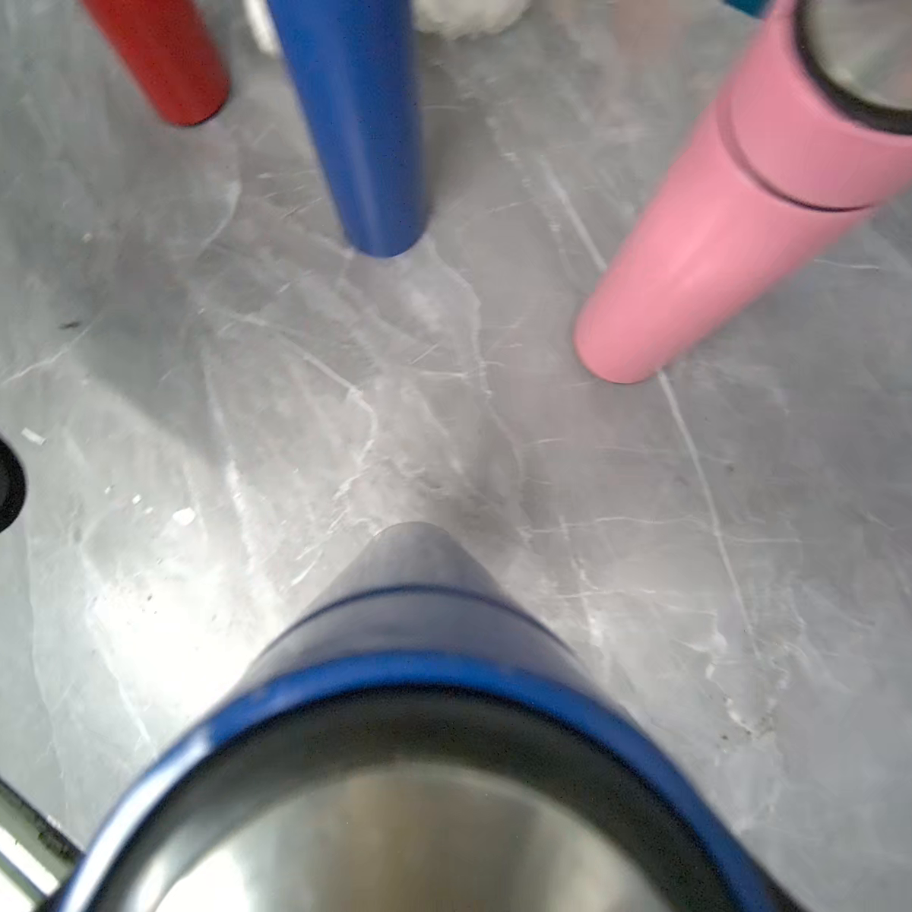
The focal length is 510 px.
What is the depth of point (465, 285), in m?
0.362
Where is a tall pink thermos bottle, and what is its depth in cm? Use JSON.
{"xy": [859, 87], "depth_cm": 13.1}
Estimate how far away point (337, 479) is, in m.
0.345
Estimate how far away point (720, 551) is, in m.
0.323
